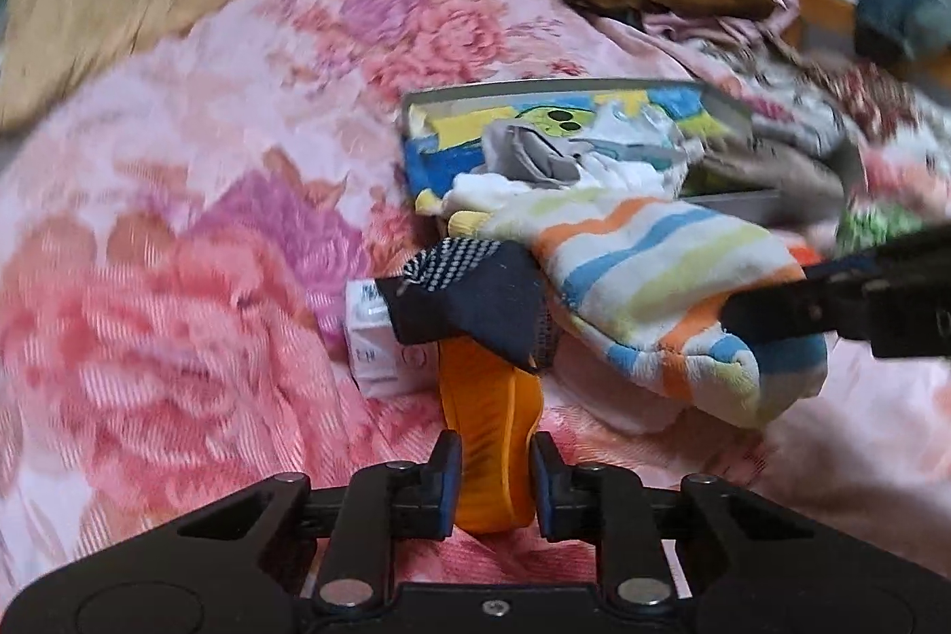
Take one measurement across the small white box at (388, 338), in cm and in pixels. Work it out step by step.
True size ≈ 4.6 cm
Endpoints: (381, 294), (397, 395)
Apparent size = √((397 - 381)² + (395 - 294)²) = 102 px
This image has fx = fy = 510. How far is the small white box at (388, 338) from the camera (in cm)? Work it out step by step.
Distance = focal length · true size / apparent size = 510 · 4.6 / 102 = 23.0 cm
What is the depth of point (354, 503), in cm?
8.5
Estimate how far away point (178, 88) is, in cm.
39.3
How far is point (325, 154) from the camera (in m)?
0.353
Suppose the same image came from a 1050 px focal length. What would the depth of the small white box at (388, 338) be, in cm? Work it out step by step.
Distance = focal length · true size / apparent size = 1050 · 4.6 / 102 = 47.4 cm
